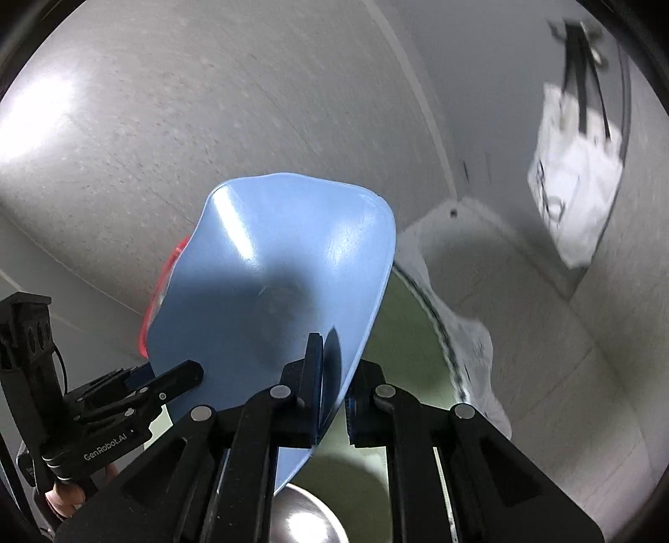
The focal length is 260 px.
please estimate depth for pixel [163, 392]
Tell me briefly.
Roughly 0.134 meters from the viewpoint.
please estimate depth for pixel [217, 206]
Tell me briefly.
Roughly 0.197 meters from the viewpoint.
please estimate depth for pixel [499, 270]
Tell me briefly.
Roughly 1.000 meters from the viewpoint.
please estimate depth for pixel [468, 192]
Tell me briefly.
Roughly 1.212 meters from the viewpoint.
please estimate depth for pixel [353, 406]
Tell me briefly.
Roughly 0.076 meters from the viewpoint.
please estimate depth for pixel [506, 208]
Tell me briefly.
Roughly 0.952 meters from the viewpoint.
